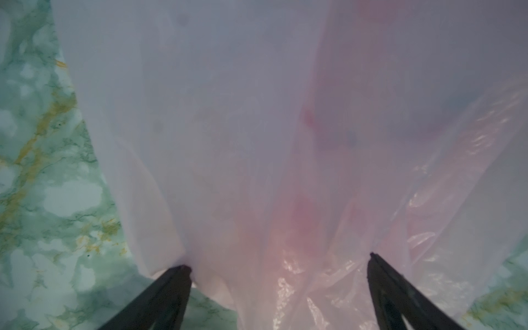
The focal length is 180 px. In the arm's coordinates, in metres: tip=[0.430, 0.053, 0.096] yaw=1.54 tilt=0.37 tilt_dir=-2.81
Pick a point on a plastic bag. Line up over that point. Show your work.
Plastic bag: pixel (363, 143)
Going straight down, the gripper lands at: (288, 205)
Error right in the picture: about 0.063 m
Error up in the picture: about 0.056 m
Picture right, in the arm's axes = (cos(yaw), sin(yaw)) = (cos(1.54), sin(1.54)) = (0.031, 1.000)
Picture up, in the arm's axes = (-sin(yaw), cos(yaw)) = (-1.000, 0.031)
Move = error right * picture right + error up * picture up = 0.063 * (0.031, 1.000) + 0.056 * (-1.000, 0.031) = (-0.054, 0.065) m
New position = tip + move = (0.430, 0.053) + (-0.054, 0.065) = (0.376, 0.118) m
Distance to move = sqrt((-0.054)^2 + 0.065^2) = 0.085 m
Lined up already (within 0.02 m)? 0.085 >= 0.02, so no
